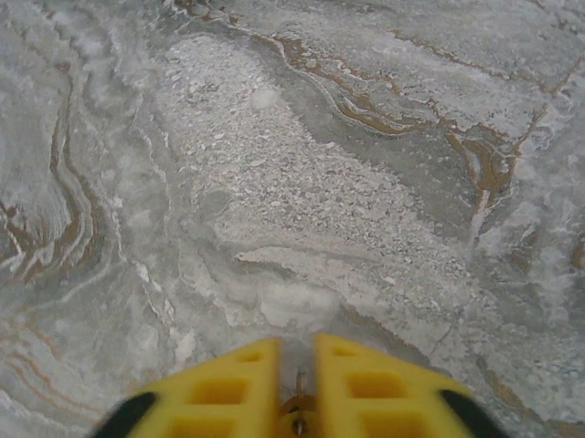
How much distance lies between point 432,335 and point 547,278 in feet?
0.133

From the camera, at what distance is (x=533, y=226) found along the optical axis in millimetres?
117

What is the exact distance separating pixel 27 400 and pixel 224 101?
130 millimetres

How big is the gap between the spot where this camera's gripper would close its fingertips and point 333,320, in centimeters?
2.1

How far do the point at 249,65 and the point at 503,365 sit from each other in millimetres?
155

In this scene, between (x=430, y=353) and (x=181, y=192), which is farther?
(x=181, y=192)

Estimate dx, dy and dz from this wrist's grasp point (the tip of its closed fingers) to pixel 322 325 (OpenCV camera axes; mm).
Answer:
(8, -2, 17)

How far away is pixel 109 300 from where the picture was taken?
0.123 m

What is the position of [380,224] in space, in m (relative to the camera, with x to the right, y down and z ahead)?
(0.030, 0.002, 0.124)

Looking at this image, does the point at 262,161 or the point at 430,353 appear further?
the point at 262,161

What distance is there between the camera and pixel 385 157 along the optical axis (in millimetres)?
136

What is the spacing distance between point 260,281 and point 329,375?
2.11 inches

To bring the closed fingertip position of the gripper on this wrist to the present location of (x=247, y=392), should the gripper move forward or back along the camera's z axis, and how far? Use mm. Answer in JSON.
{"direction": "back", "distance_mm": 27}

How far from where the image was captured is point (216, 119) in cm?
15.5

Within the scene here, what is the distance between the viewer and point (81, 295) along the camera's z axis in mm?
125

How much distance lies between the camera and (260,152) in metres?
0.144

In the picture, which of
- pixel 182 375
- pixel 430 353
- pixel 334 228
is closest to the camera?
pixel 182 375

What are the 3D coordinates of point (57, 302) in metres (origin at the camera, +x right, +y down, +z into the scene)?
(-0.083, 0.029, 0.124)

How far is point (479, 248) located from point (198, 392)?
95mm

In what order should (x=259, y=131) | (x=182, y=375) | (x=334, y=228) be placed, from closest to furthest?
(x=182, y=375)
(x=334, y=228)
(x=259, y=131)

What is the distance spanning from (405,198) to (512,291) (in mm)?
44

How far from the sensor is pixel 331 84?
15.7 cm

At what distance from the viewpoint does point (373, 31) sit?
0.169 metres

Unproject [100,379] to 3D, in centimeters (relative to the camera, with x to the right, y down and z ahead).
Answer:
(-6.1, 5.0, 11.1)

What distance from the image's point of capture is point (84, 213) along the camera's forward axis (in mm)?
140

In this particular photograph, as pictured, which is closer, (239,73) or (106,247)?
(106,247)

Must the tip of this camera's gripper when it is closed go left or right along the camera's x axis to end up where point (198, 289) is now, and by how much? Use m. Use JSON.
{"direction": "left", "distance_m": 0.033}
